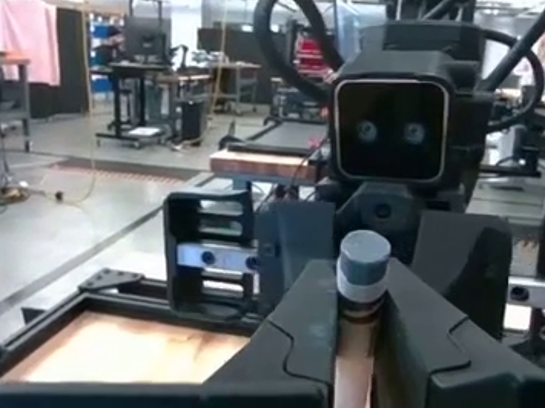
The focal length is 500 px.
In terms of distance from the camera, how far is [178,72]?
568.6 centimetres

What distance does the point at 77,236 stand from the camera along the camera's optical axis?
10.785 feet

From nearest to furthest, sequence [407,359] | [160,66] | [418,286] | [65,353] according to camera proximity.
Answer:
[407,359]
[418,286]
[65,353]
[160,66]

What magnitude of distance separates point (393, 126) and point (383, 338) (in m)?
0.127

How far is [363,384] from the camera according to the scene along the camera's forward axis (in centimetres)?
9.6

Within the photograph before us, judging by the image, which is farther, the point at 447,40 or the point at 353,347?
the point at 447,40

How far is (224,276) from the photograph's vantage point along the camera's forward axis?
0.703 ft

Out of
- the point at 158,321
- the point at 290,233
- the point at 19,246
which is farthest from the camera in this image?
the point at 19,246

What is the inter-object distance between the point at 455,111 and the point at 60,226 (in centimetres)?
361.5

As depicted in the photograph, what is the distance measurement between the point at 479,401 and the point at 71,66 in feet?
21.049

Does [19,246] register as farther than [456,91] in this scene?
Yes

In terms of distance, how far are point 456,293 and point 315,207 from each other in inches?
2.19

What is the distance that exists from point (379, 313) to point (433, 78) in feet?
0.408

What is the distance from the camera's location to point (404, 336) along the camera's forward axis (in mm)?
70

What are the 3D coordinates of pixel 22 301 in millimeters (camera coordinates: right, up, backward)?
(-1200, -469, -2463)

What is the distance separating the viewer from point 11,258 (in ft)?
9.645

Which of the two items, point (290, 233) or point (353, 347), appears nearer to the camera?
point (353, 347)

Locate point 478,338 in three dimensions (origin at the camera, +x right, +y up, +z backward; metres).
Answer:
(0.029, -0.019, -0.068)

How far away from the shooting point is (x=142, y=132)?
5.926 metres

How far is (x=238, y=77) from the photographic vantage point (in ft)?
18.577

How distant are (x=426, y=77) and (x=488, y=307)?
83 mm

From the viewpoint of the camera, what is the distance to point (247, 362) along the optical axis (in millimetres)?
63

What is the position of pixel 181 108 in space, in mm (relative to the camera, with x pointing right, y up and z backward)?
(-1049, 1127, -5902)
